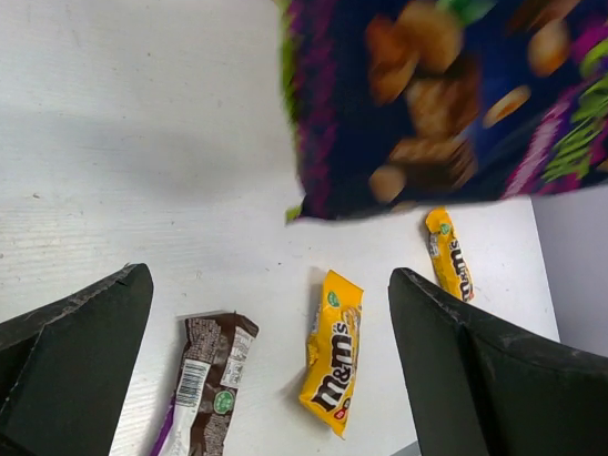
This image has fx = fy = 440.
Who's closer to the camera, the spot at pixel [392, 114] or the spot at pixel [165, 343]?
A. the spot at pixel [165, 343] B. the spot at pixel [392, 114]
B

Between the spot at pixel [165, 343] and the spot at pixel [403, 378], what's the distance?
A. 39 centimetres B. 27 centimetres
B

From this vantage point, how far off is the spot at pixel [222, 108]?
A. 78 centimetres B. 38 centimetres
B

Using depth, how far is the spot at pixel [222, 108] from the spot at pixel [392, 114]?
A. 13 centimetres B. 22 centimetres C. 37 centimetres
B

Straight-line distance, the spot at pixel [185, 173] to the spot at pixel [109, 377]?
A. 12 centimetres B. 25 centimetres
B

